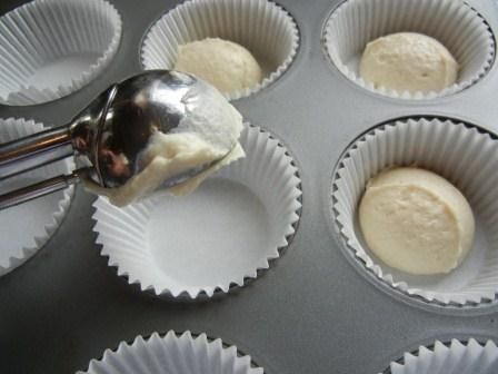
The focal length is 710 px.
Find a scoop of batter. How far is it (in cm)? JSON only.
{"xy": [183, 149], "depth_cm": 18.5}
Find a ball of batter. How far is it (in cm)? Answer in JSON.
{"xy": [416, 220], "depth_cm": 23.9}
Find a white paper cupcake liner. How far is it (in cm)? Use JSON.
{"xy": [207, 226], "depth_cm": 26.1}
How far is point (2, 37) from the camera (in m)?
0.312
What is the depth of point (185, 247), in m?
0.254
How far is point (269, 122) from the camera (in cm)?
25.5
